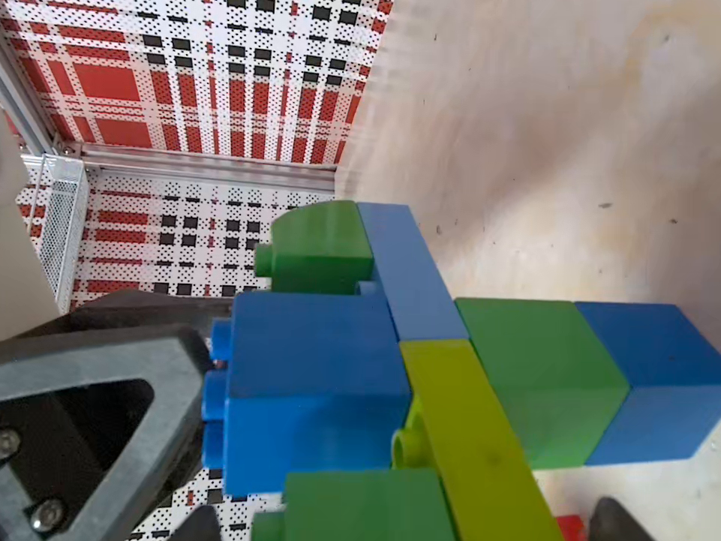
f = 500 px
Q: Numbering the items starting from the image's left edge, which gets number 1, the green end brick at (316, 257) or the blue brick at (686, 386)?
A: The green end brick.
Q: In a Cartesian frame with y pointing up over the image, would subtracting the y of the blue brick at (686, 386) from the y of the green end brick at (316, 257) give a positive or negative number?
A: Positive.
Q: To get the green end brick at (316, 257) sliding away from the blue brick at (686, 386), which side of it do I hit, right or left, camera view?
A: Right.
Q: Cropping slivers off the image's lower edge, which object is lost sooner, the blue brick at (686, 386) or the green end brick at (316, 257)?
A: The blue brick.
